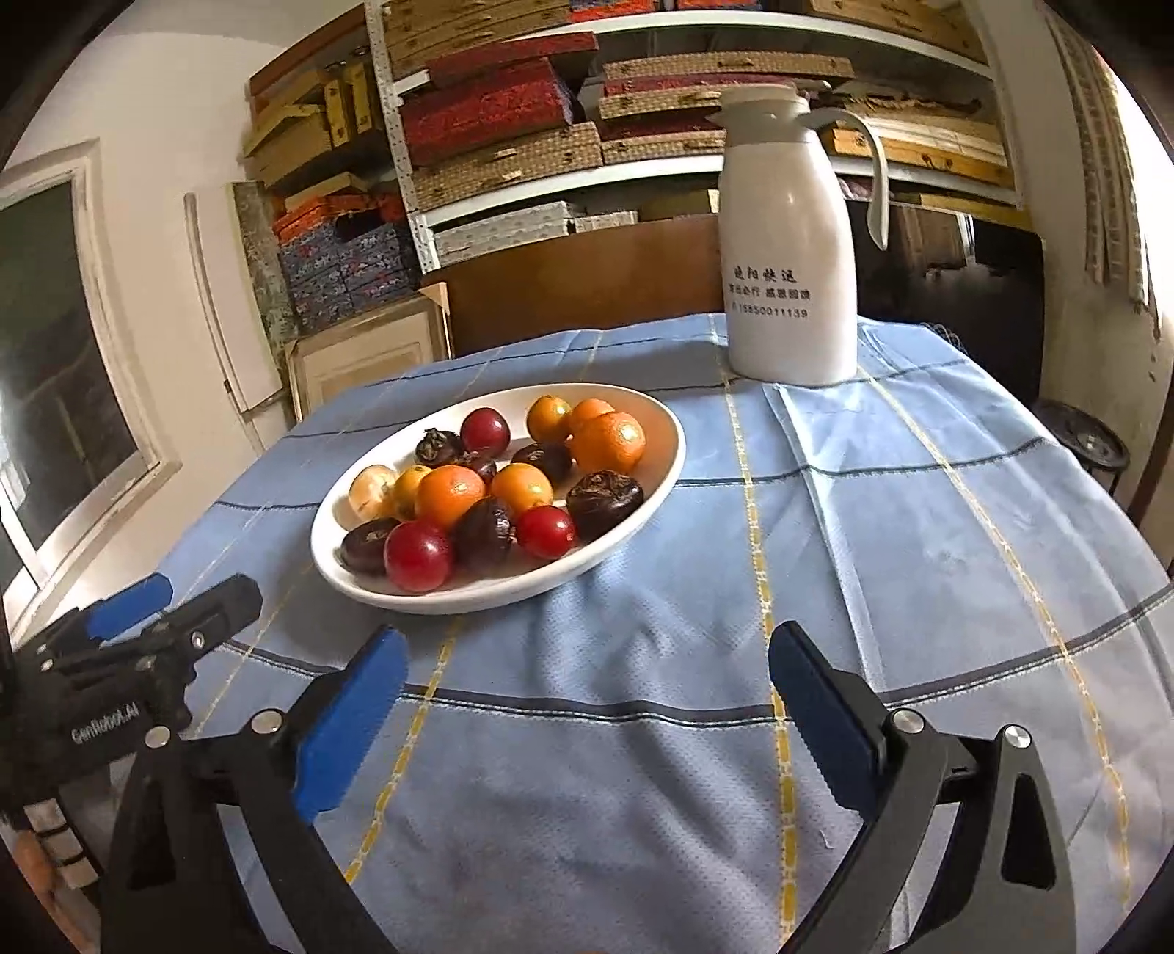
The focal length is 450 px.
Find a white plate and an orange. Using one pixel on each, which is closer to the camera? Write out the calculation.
White plate: pixel (523, 577), depth: about 18.8 cm
Orange: pixel (609, 442), depth: about 27.2 cm
Compare the depths: 18.8 < 27.2
Closer to the camera: white plate
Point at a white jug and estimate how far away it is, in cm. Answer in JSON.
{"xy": [789, 263], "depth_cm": 32.3}
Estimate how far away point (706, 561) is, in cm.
23.0
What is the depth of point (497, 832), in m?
0.13
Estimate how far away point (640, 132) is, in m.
0.88
